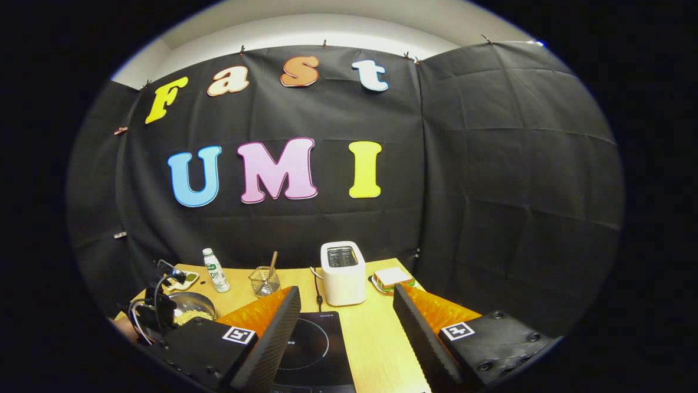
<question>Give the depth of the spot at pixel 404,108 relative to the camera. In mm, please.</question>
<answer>970</answer>
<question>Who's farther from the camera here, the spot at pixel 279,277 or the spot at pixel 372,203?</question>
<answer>spot at pixel 372,203</answer>
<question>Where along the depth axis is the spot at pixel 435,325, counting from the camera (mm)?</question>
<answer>69</answer>
